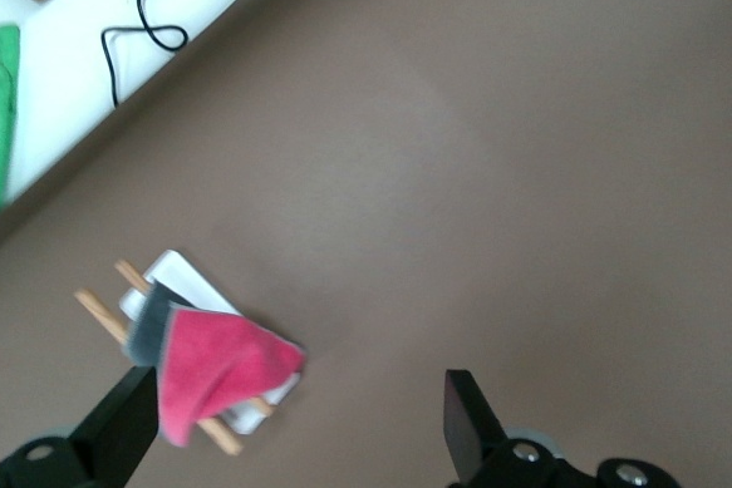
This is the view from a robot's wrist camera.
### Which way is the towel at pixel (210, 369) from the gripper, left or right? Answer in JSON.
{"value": "left"}

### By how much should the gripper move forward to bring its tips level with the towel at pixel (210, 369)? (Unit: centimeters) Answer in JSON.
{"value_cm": 34.0}

